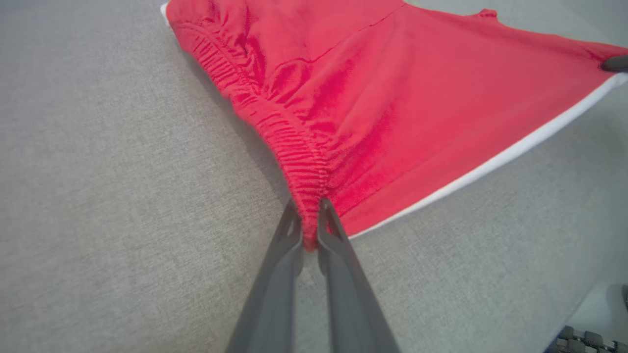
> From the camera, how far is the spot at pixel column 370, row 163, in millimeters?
138 mm
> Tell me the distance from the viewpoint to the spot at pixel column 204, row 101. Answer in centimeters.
15.9 cm
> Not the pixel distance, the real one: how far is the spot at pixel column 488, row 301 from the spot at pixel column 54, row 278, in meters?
0.226 m
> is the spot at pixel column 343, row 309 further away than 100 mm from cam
no
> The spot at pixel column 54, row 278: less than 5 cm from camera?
no
